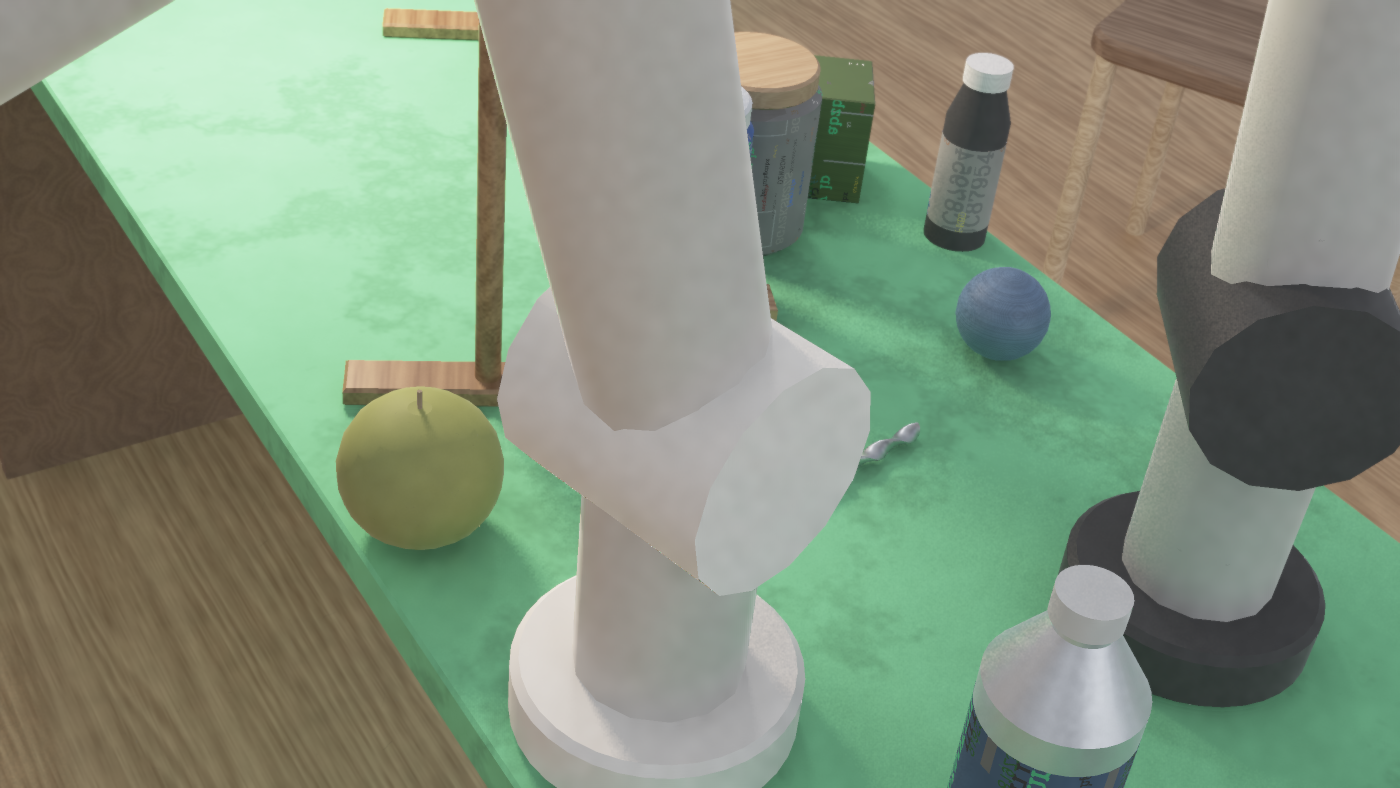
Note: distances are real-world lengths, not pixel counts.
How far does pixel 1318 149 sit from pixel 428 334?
532 mm

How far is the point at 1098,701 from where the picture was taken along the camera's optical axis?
64.8cm

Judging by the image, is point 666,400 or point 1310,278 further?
point 1310,278

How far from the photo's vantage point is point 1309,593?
84.9 cm

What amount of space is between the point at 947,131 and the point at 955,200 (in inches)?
1.83

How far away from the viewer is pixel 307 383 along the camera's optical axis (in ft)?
3.175

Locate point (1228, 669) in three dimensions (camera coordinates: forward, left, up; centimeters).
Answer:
(80.8, -24.9, -13.0)

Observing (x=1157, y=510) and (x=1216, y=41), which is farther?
(x=1216, y=41)

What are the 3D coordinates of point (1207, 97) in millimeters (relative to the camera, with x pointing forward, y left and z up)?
(3003, -890, 520)

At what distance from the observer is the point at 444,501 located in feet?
2.705

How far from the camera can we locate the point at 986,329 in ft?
3.325

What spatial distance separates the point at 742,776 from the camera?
29.19 inches

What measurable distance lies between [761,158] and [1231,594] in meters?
0.406

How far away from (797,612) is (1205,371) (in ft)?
0.798

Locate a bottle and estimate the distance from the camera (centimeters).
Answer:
[970, 156], 110.0 centimeters

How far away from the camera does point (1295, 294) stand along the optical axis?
70.8 centimetres

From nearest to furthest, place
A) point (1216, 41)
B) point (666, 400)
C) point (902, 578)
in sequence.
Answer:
1. point (666, 400)
2. point (902, 578)
3. point (1216, 41)

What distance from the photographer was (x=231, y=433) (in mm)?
2043
